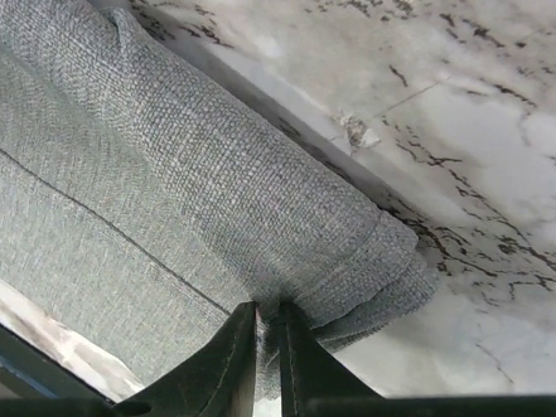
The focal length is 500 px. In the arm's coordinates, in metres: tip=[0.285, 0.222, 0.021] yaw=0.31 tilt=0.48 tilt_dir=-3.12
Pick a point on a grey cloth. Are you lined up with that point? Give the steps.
Grey cloth: pixel (85, 164)
Spot straight below the gripper: (268, 314)
Gap right in the picture: about -0.063 m
Gap up in the picture: about 0.034 m
Picture right, in the arm's axes = (cos(yaw), sin(yaw)) = (cos(0.31), sin(0.31)) = (0.952, 0.305)
Picture up, in the arm's axes = (-sin(yaw), cos(yaw)) = (-0.305, 0.952)
Move = gap right * picture right + gap up * picture up = -0.063 * (0.952, 0.305) + 0.034 * (-0.305, 0.952) = (-0.070, 0.013) m
Target = tip + move = (0.285, 0.222) + (-0.070, 0.013) = (0.215, 0.235) m
Length of the move = sqrt((-0.070)^2 + 0.013^2) = 0.071 m
Lined up (within 0.02 m)? 0.071 >= 0.02, so no
